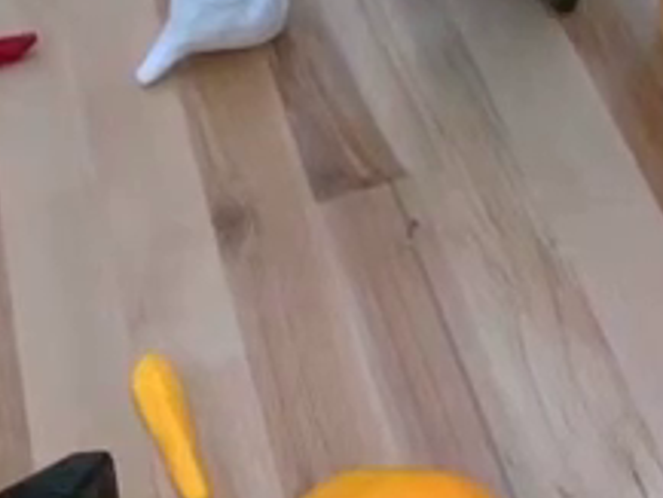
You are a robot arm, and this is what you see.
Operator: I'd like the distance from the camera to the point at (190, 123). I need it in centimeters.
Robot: I'd say 45.0 cm.
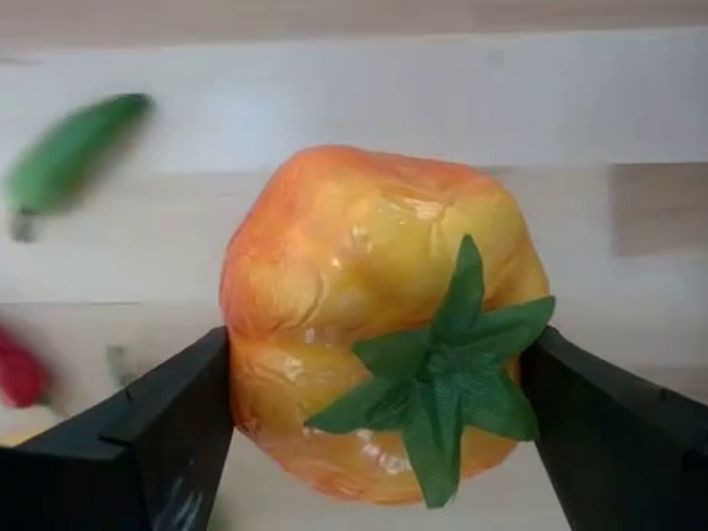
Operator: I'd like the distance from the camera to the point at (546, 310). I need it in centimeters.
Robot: I'd say 9.1 cm.
